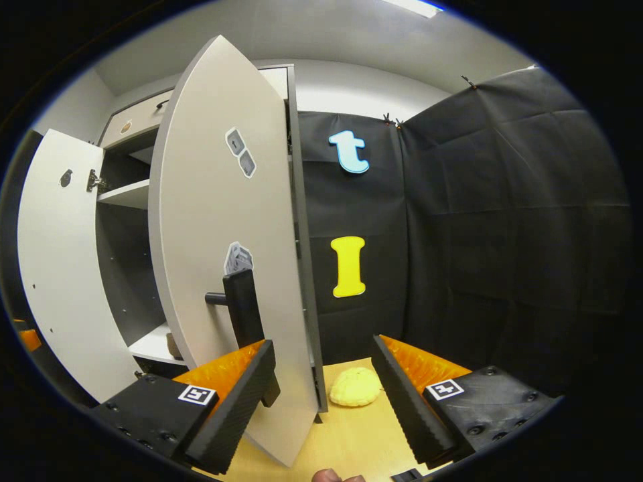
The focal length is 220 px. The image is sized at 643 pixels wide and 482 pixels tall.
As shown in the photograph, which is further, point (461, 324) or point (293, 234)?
point (461, 324)

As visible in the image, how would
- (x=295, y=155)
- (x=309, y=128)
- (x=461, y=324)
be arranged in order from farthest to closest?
(x=309, y=128) → (x=461, y=324) → (x=295, y=155)

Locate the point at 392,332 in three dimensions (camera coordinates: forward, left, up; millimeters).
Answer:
(1111, -424, -606)

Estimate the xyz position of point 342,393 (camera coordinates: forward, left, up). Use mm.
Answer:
(529, -73, -558)

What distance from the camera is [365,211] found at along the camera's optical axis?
107.0cm

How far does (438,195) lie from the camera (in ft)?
2.980

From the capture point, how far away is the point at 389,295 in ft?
3.609

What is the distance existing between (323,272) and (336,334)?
15.16 inches

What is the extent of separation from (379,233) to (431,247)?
282mm

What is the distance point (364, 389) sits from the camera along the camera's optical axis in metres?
0.530

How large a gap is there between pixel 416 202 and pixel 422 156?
286 millimetres

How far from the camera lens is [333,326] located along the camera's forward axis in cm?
101.6

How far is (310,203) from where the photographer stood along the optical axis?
1.000 meters

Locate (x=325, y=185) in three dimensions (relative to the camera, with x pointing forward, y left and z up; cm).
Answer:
(102.0, -2.2, 30.7)

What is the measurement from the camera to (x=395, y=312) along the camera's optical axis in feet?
3.650

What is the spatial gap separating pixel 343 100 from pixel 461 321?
1547 millimetres

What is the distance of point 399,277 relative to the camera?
1.114 meters

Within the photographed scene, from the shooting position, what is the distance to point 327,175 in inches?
40.31

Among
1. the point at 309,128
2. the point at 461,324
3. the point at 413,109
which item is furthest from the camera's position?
the point at 413,109

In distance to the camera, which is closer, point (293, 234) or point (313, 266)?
point (293, 234)

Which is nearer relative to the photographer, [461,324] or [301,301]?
[301,301]

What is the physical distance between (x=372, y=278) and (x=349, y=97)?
1.283 m

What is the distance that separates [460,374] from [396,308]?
1.164m
